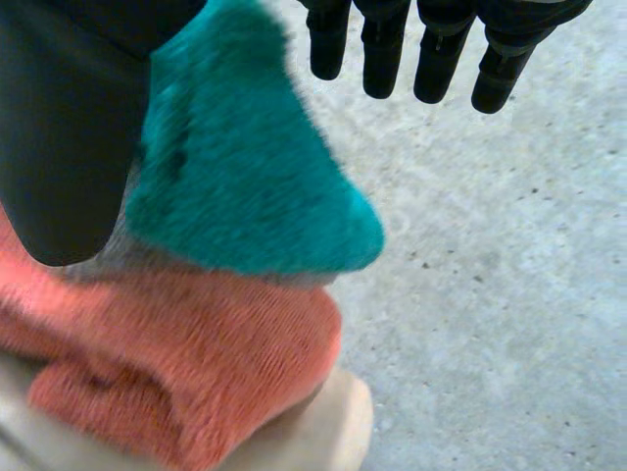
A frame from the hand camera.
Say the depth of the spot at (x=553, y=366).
0.526 m
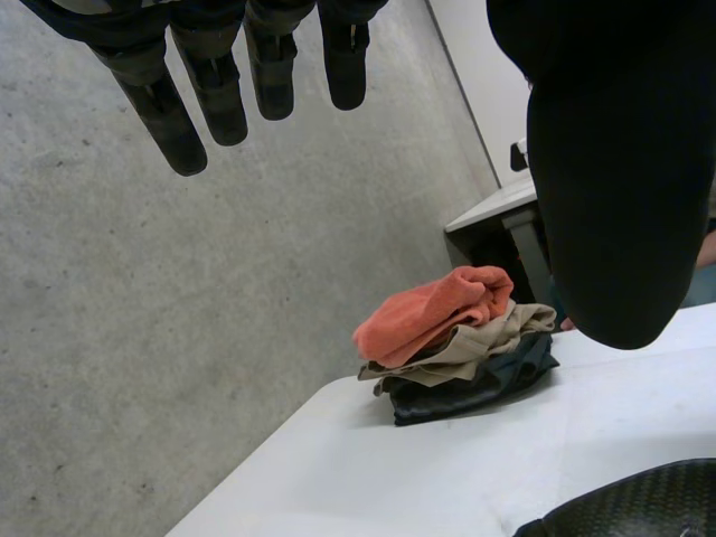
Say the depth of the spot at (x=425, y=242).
1.632 m
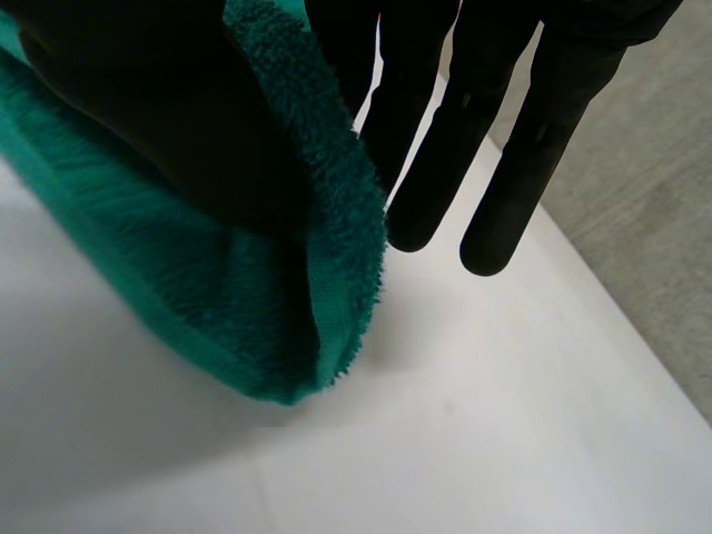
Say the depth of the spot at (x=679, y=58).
0.511 m
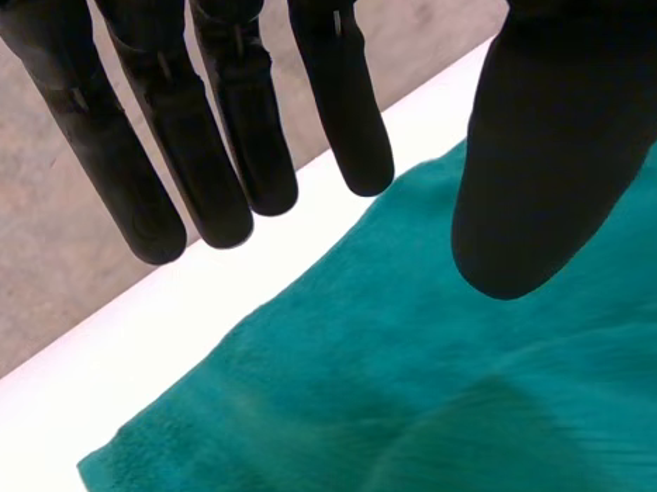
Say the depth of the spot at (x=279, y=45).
0.631 m
